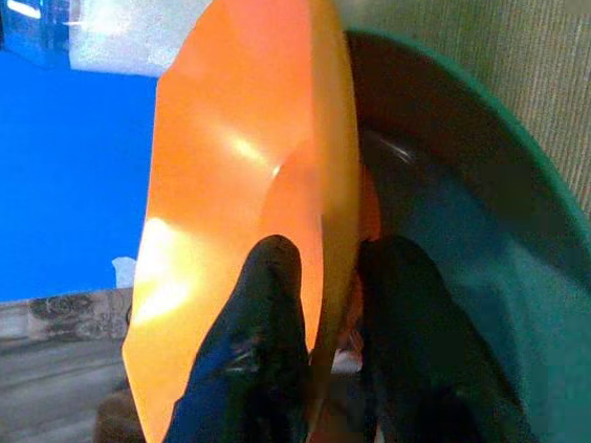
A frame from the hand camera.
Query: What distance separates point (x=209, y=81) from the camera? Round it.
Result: Around 18 centimeters.
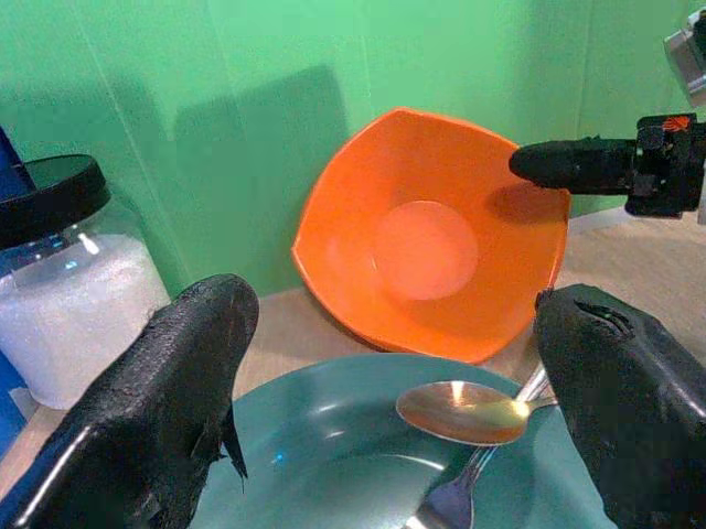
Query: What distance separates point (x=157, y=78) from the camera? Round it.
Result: Around 30 centimeters.
